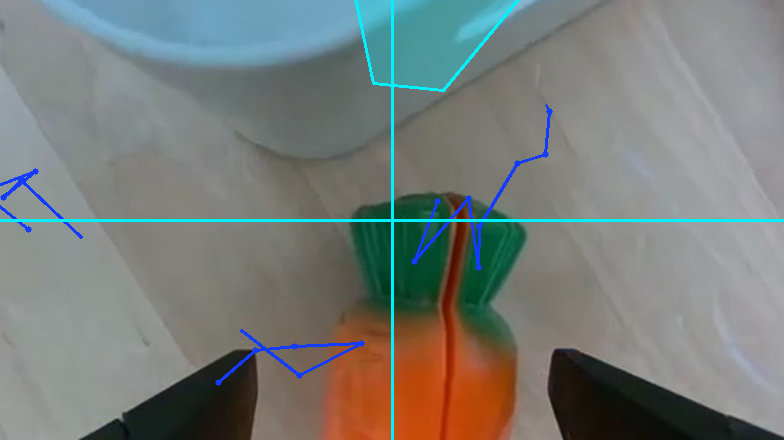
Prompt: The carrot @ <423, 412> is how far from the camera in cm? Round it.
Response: 9 cm

